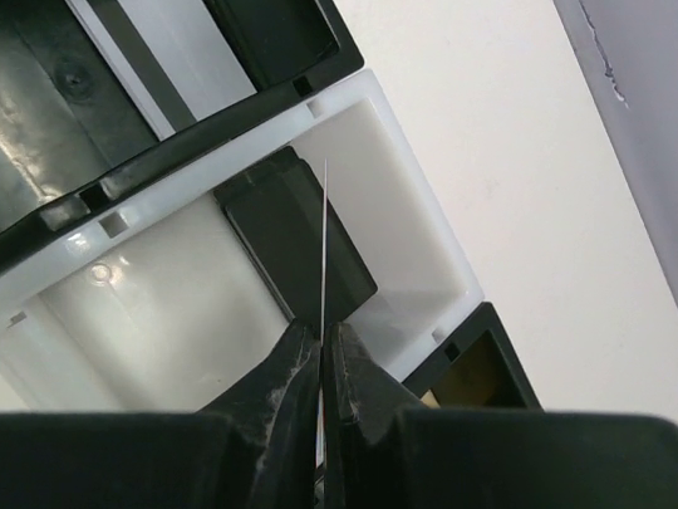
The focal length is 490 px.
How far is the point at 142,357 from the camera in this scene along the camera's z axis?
227mm

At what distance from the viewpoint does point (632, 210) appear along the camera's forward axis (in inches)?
17.74

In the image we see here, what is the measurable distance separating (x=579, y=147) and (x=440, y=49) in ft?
0.525

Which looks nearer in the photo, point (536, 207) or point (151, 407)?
point (151, 407)

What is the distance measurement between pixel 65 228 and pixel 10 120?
0.303ft

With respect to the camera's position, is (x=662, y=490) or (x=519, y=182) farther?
(x=519, y=182)

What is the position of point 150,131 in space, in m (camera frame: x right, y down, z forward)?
(-0.090, -0.058, 0.233)

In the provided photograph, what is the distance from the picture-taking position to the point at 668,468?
0.031m

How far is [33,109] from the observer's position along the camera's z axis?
0.210 metres

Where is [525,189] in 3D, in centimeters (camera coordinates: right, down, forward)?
(14.1, -4.9, 37.5)

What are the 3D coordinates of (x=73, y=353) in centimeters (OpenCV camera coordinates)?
(-10.4, 3.9, 18.9)

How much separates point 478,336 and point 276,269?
10.5 centimetres

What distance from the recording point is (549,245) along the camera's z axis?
0.386 m

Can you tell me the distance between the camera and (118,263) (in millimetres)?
224

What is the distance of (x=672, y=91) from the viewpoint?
1.381 feet

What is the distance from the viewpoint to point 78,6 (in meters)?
0.218

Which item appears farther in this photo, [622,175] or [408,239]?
[622,175]

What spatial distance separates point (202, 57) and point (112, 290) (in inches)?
4.80

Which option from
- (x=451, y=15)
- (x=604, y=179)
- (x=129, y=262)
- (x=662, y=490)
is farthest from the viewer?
(x=604, y=179)

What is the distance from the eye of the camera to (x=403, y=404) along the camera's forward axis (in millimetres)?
80

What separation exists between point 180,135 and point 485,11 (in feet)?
0.950

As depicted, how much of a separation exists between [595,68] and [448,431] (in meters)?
0.494

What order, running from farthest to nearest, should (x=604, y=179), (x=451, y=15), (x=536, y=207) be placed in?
1. (x=604, y=179)
2. (x=536, y=207)
3. (x=451, y=15)
